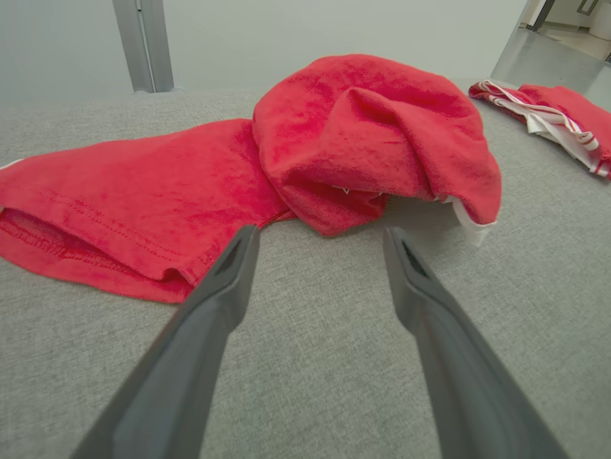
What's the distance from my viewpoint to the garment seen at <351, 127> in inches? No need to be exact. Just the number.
6

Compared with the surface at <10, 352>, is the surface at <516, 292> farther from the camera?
Yep

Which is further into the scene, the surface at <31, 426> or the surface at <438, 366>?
surface at <31, 426>

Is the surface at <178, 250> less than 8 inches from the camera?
Yep

